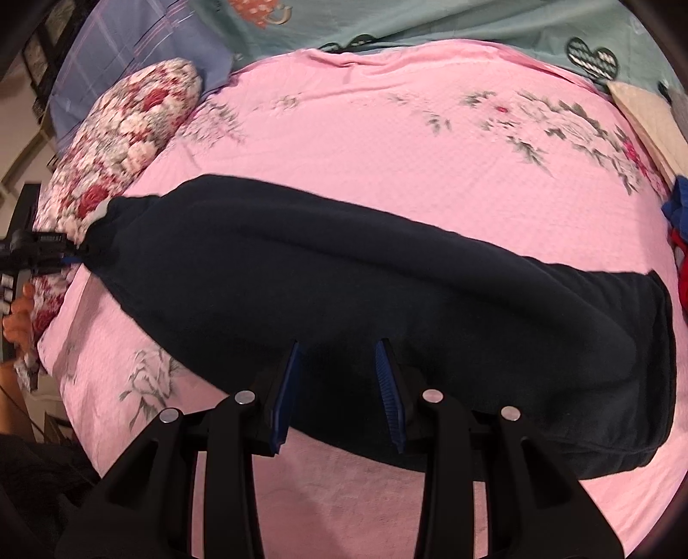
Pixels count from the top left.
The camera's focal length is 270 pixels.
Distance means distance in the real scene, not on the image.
Input: What distance is there between the spot at (563, 255) and the spot at (346, 444)?
Output: around 0.195 m
Input: Tell which is farther away: the spot at (519, 158) or the spot at (258, 414).
Output: the spot at (519, 158)
Input: Report the depth value at the spot at (346, 444).
Output: around 0.118 m
Input: Need the farther of the spot at (253, 328) and the spot at (470, 382) from the camera.
Output: the spot at (253, 328)
